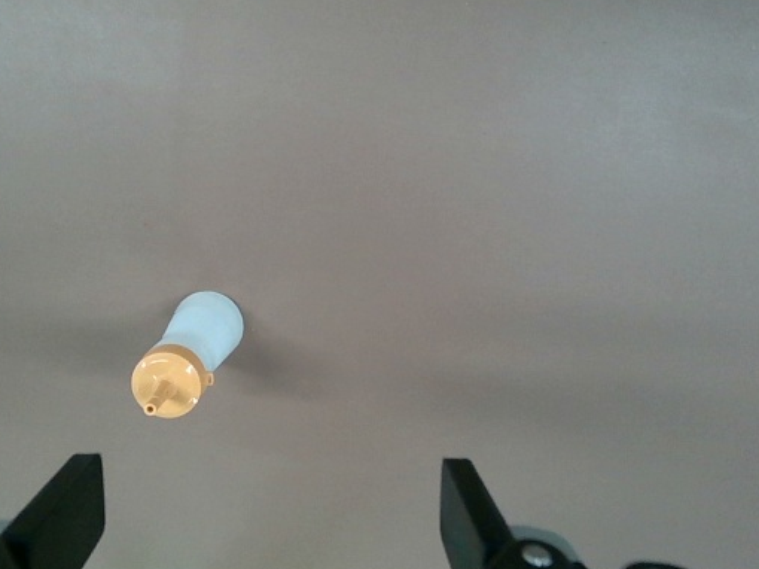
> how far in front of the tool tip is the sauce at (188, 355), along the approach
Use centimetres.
27.0 cm
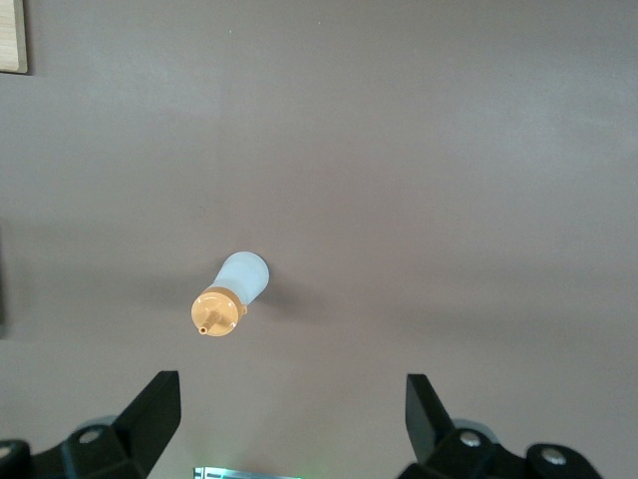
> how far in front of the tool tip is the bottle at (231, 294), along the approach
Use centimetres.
26.9 cm
